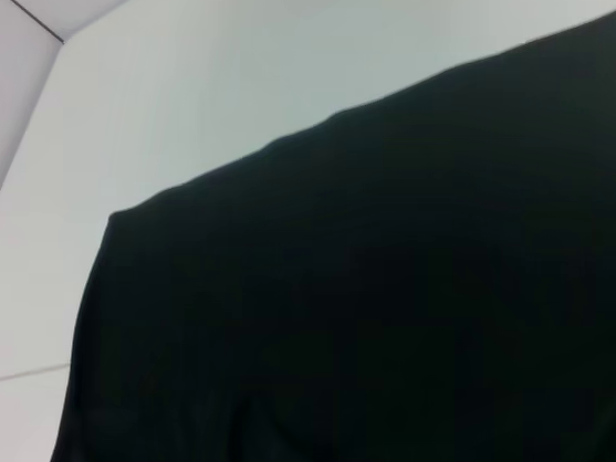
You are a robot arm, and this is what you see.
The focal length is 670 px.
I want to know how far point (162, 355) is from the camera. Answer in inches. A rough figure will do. Maybe 21 inches.
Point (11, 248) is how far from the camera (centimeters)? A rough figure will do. I'd estimate 84 centimeters.
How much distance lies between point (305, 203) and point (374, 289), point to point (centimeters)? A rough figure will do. It's about 11 centimeters.
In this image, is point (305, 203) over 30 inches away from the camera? No.
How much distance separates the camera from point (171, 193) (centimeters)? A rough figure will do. 66 centimeters.
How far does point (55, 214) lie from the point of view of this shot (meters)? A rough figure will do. That's 0.81 meters.
